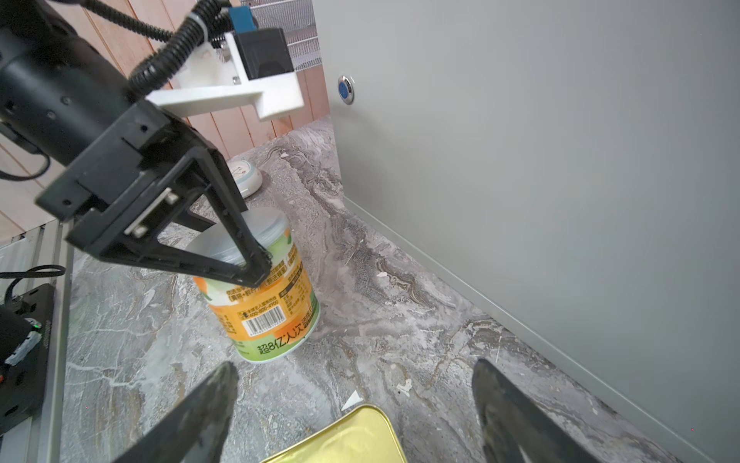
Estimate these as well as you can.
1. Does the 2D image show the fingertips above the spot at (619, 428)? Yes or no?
yes
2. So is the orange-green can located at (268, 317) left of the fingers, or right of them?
left
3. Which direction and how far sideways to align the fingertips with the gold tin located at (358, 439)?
0.6 centimeters to the right
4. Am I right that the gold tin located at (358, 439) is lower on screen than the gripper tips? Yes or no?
yes
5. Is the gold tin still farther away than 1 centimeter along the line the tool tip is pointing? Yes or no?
yes
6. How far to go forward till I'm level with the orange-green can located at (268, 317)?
7.1 centimeters
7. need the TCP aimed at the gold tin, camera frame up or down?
down
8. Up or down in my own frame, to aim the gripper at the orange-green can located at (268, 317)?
down
